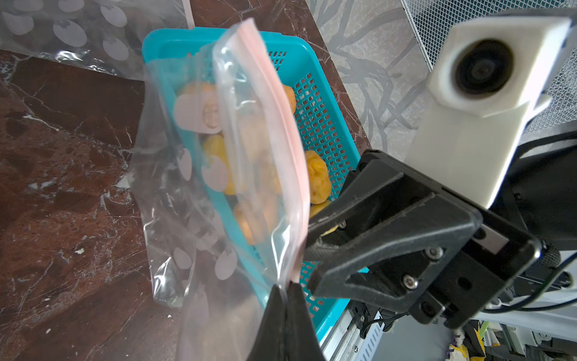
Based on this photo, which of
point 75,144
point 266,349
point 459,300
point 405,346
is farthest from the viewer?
point 405,346

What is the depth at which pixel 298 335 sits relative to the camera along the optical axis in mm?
64

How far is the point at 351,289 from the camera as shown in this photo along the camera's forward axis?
0.093 m

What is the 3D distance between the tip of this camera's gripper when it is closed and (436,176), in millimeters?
108

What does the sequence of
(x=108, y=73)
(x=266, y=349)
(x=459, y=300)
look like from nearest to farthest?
(x=266, y=349) → (x=459, y=300) → (x=108, y=73)

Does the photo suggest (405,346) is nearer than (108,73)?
No

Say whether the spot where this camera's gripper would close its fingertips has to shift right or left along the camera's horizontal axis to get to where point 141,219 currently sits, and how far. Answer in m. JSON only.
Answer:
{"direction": "left", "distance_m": 0.174}

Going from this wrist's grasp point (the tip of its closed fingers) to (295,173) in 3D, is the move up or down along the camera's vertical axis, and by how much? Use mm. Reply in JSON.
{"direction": "up", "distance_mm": 53}

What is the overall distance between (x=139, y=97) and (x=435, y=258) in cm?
34.8

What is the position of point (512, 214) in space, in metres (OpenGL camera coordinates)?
(0.157, -0.023, -0.140)

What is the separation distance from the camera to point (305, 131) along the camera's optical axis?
391 millimetres

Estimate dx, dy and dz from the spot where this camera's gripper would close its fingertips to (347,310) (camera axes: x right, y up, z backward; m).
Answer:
(0.118, -0.190, -0.300)

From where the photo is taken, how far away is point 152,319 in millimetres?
227

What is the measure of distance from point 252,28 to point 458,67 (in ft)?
0.299

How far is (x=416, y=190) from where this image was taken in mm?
115

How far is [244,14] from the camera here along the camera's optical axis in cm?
41.7

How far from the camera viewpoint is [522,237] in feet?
0.314

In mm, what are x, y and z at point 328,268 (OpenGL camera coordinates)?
(16, -33, -79)

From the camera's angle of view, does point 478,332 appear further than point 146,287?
Yes

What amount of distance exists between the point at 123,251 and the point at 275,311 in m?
0.236

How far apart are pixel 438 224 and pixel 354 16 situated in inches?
26.18

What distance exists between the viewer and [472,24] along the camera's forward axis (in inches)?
3.21

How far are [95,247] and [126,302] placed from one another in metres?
0.064

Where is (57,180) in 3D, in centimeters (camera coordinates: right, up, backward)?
(-23.6, -0.1, -20.7)

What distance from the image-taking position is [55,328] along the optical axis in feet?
0.610

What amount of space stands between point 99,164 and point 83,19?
0.509ft

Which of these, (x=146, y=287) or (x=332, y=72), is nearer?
(x=146, y=287)
